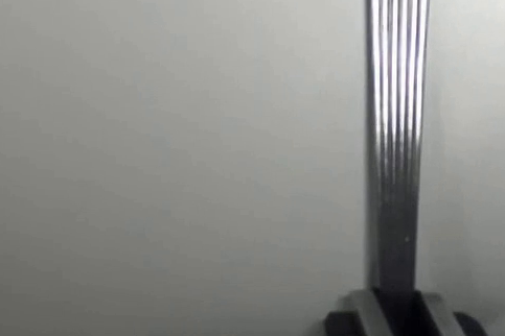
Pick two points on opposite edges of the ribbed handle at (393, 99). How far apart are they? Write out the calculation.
Real span ≈ 1.3 cm
Edges: (365, 98), (424, 101)
Apparent span = √((424 − 365)² + (101 − 98)²) = 59 px
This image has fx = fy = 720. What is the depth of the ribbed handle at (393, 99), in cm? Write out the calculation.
Depth = focal length × real span ÷ apparent span = 720 × 1.3 ÷ 59 = 15.9 cm
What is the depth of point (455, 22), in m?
0.158
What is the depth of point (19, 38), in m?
0.173
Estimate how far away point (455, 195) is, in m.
0.164
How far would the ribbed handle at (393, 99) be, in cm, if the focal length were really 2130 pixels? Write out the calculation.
Depth = focal length × real span ÷ apparent span = 2130 × 1.3 ÷ 59 = 46.9 cm
